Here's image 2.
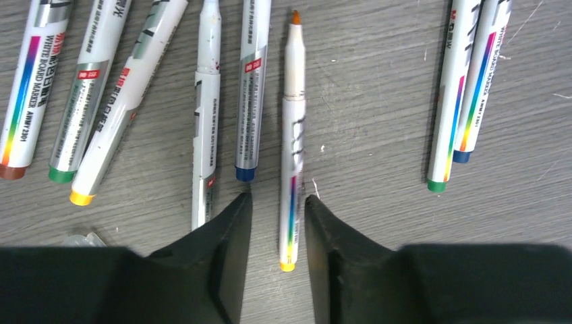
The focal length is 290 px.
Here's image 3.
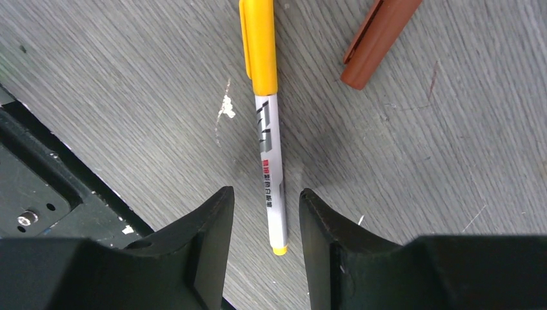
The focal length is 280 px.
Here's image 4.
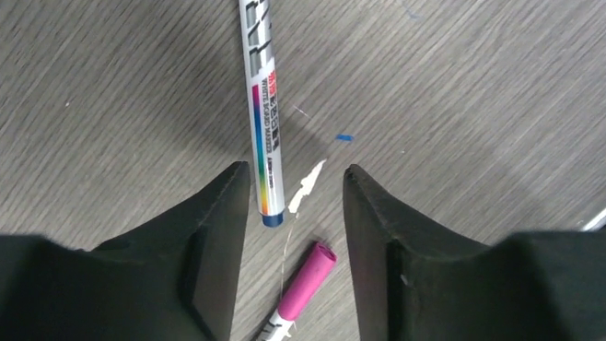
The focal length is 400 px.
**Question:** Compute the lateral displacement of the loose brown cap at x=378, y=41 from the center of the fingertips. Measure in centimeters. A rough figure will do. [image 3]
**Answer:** right: 4 cm

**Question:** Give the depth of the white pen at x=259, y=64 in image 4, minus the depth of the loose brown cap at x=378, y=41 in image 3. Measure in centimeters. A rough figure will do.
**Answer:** 3 cm

